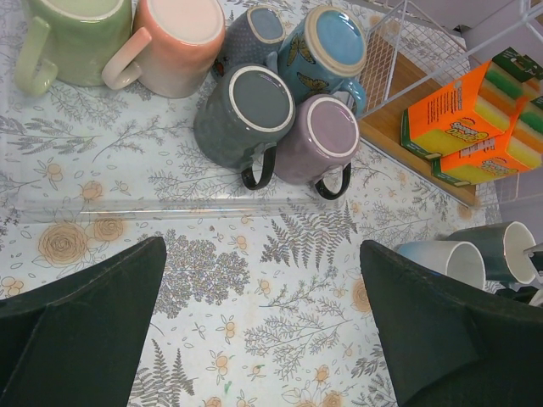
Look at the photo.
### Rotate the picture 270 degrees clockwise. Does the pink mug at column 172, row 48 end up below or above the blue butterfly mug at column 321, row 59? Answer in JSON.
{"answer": "below"}

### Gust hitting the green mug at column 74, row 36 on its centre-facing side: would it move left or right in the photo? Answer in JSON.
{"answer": "left"}

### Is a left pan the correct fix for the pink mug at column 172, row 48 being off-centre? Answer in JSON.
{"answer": "yes"}

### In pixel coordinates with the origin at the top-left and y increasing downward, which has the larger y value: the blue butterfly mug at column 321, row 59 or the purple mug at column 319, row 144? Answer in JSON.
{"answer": "the purple mug"}

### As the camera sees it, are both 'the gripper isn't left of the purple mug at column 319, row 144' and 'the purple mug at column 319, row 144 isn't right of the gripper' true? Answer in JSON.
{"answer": "no"}

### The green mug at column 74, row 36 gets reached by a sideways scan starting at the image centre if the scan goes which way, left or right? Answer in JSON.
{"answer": "left"}

